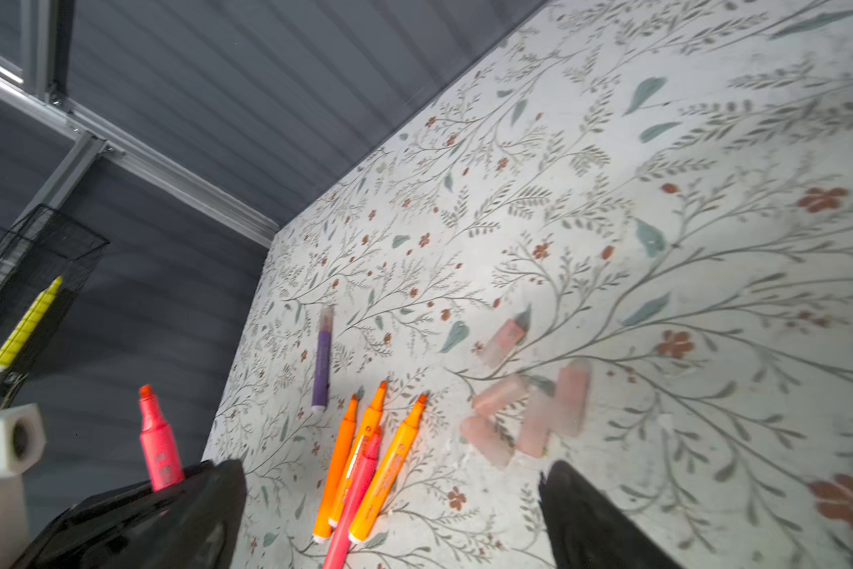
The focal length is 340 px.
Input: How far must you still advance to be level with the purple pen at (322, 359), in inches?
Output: 10.9 in forward.
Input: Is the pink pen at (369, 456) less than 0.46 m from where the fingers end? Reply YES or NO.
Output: YES
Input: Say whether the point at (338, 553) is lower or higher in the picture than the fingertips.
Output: The point at (338, 553) is lower in the picture.
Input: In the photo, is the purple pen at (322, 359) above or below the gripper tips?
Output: In the photo, the purple pen at (322, 359) is above the gripper tips.
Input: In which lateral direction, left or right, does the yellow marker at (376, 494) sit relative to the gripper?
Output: Left, I think.
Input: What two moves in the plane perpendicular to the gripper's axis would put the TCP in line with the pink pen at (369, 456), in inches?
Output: The in-plane displacement from the gripper axis to the pink pen at (369, 456) amounts to 1.0 in to the left and 6.6 in down.
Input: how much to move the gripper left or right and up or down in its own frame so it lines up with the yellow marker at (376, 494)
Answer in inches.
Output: Shift 0.7 in to the left and 6.8 in down.
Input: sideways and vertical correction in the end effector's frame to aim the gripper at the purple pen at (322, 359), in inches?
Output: The sideways and vertical offset from the gripper's axis to the purple pen at (322, 359) is 3.7 in to the left and 6.8 in down.
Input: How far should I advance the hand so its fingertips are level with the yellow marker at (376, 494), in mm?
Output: I'd say 113 mm.
